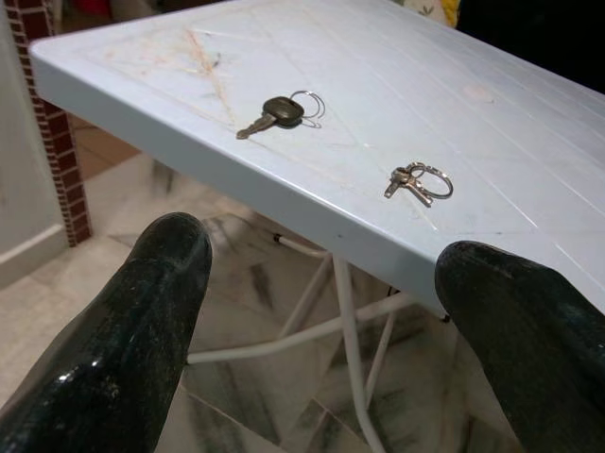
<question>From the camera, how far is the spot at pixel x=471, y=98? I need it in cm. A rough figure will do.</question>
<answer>53 cm</answer>
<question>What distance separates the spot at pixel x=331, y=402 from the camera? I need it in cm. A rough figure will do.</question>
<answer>88 cm</answer>
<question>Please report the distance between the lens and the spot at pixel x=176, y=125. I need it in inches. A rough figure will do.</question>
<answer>12 in</answer>
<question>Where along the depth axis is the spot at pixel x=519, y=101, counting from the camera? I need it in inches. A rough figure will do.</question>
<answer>23 in</answer>
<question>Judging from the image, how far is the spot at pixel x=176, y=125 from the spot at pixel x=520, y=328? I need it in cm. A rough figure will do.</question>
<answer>28 cm</answer>
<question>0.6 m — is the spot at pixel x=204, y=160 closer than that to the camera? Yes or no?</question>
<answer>yes</answer>
